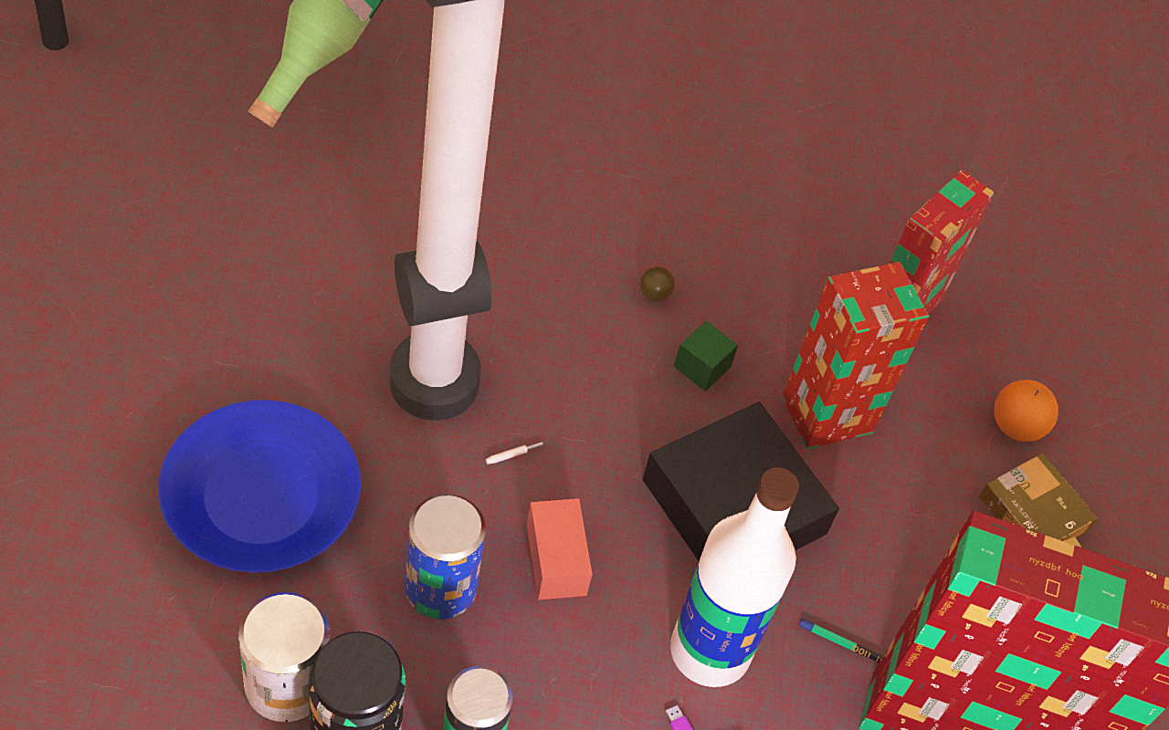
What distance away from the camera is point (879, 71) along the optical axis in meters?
2.043

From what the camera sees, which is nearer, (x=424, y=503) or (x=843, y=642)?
(x=424, y=503)

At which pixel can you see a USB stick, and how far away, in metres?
(678, 719), 1.543 metres

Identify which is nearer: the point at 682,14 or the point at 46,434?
the point at 46,434

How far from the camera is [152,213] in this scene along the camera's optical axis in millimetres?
1800

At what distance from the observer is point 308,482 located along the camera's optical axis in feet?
5.379

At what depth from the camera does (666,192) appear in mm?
1899

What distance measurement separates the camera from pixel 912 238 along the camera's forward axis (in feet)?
5.537

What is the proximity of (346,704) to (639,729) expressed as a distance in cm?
29.1

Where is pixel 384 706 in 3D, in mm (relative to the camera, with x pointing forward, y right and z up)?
(1393, -161, -275)

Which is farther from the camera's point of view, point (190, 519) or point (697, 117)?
point (697, 117)

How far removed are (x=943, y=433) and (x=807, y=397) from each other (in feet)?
0.534

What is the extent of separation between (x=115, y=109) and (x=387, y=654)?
76.9 centimetres

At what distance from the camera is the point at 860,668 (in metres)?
1.603

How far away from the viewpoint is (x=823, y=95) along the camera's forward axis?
2010 mm

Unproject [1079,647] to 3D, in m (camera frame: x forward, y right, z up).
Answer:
(1.343, 0.383, -0.219)

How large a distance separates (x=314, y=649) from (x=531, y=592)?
0.247m

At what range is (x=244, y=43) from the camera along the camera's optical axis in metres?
1.949

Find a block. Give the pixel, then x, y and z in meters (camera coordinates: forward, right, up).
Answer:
[559, 548], at (1.587, -0.023, -0.168)
